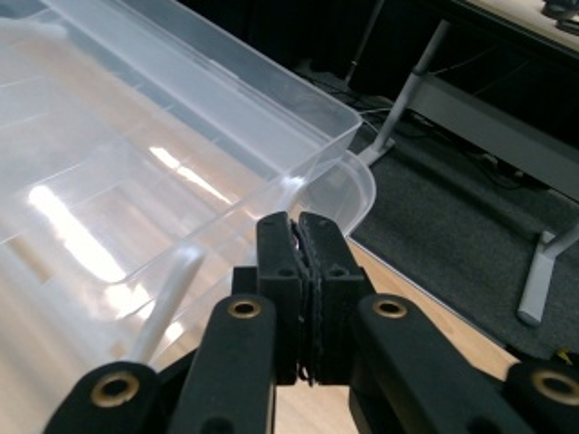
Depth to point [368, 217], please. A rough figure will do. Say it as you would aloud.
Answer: One hundred forty-five centimetres
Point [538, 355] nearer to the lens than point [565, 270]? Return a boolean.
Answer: True
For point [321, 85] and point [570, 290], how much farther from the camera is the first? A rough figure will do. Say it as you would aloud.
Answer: Fifty-one centimetres
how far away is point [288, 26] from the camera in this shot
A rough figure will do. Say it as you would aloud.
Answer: One hundred sixty-seven centimetres
